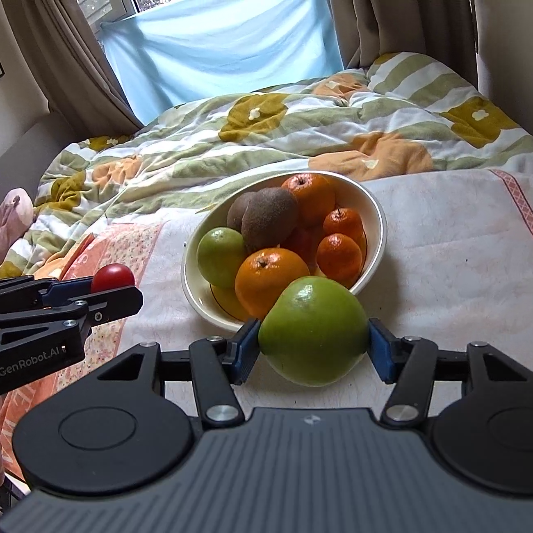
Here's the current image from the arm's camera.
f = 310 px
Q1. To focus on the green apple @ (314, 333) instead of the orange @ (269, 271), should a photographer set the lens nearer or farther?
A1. nearer

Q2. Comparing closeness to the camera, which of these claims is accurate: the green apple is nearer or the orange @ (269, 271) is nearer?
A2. the green apple is nearer

